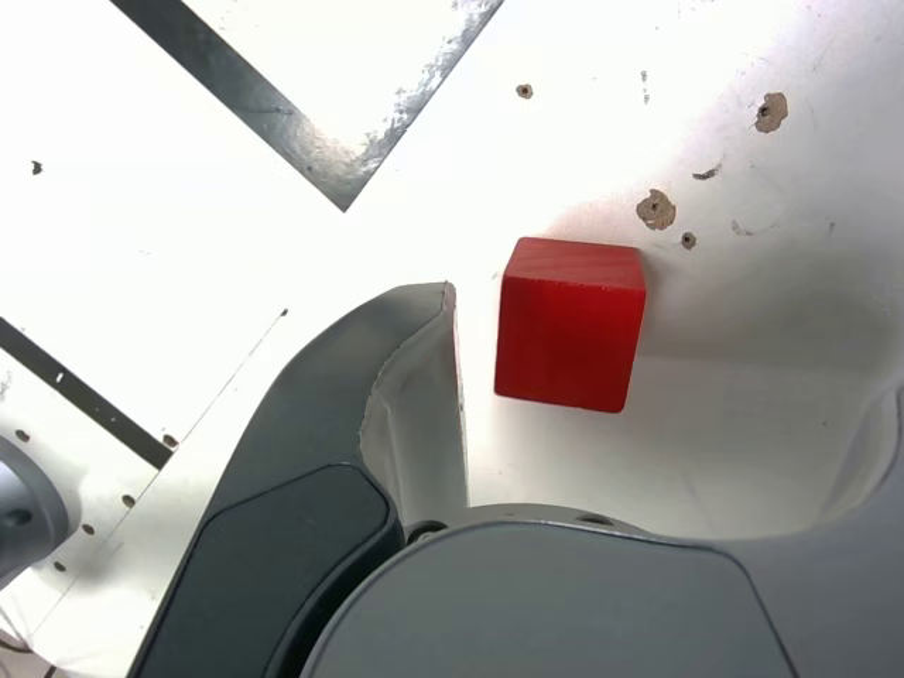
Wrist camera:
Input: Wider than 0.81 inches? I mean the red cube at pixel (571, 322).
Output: Yes.
